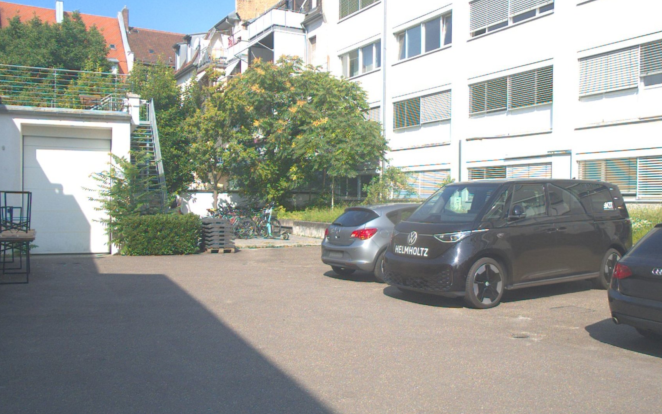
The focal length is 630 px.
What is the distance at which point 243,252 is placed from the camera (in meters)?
19.0

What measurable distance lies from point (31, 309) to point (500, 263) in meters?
6.69

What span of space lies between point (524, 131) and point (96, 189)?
1443 centimetres

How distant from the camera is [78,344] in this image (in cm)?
655

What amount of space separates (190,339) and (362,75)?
85.3ft

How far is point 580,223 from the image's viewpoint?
10.5 metres

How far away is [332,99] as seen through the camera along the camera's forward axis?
27.4 m

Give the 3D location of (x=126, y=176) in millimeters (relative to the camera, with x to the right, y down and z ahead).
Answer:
(-6026, -854, 18600)

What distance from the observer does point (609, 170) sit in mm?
18911

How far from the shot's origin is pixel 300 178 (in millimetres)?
27381

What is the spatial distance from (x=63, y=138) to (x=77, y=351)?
46.5 ft

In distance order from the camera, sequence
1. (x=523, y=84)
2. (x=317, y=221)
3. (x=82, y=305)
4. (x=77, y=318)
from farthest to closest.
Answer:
1. (x=523, y=84)
2. (x=317, y=221)
3. (x=82, y=305)
4. (x=77, y=318)

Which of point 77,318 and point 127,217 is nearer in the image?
point 77,318

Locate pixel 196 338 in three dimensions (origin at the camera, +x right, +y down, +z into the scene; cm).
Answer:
(-149, 138, 696)

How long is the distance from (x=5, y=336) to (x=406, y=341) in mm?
4384

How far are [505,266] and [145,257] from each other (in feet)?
34.0

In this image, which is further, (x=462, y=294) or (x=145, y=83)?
(x=145, y=83)

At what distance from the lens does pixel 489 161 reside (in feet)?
76.7

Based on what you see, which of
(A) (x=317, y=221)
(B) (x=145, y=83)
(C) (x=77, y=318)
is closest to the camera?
(C) (x=77, y=318)

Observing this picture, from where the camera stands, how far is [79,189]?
62.9 ft

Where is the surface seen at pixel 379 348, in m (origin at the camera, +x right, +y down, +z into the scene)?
(0.52, 1.45, 6.75)

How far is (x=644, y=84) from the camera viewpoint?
1801 centimetres

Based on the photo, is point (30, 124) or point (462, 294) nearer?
point (462, 294)
